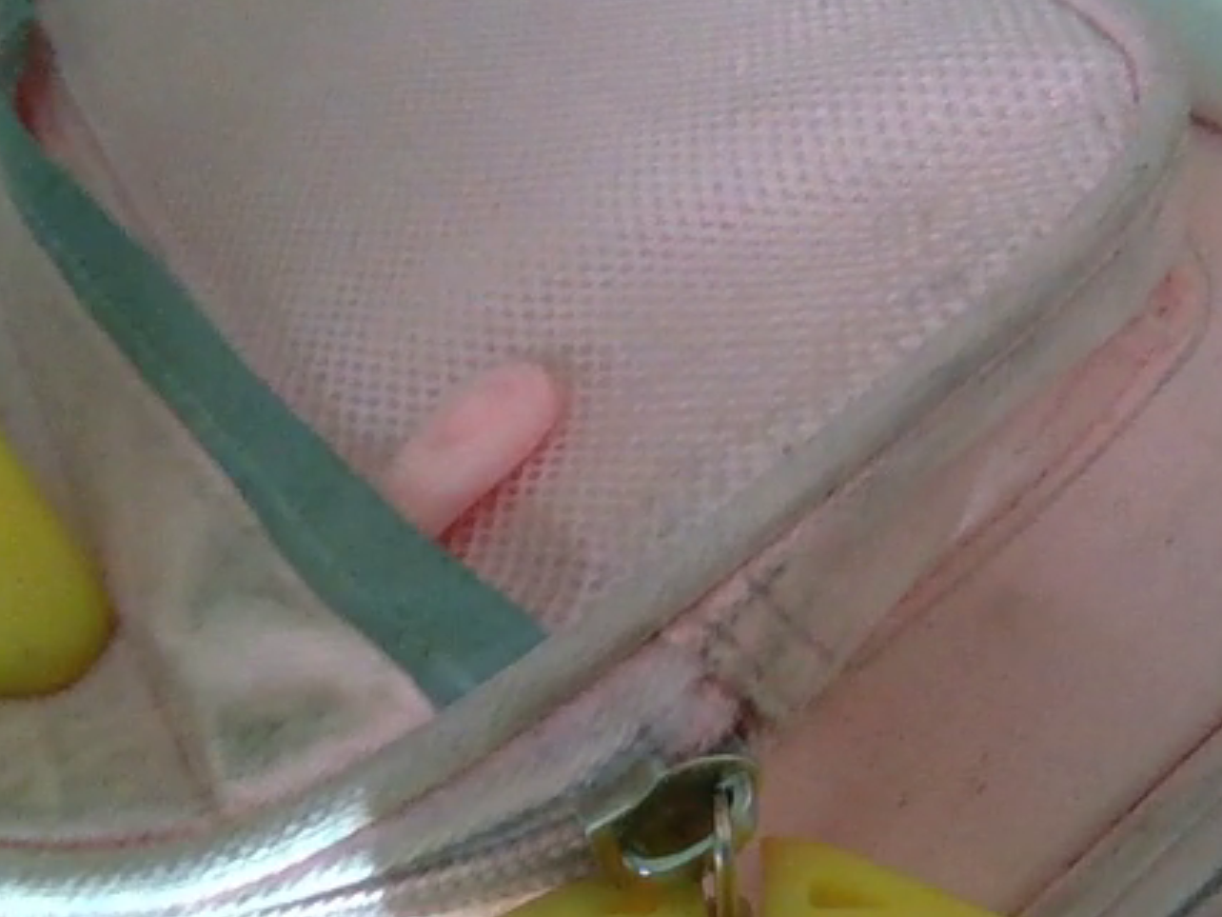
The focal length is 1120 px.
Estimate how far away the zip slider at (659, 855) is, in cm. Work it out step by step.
Physical span ≈ 1.0 cm
Endpoints: (596, 851), (736, 860)
Apparent span = √((736 - 596)² + (860 - 851)²) = 140 px
Depth = focal length · physical span / apparent span = 1120 · 1.0 / 140 = 8.0 cm
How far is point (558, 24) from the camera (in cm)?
13.7
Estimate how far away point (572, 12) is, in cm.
13.8
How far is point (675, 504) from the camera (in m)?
0.092
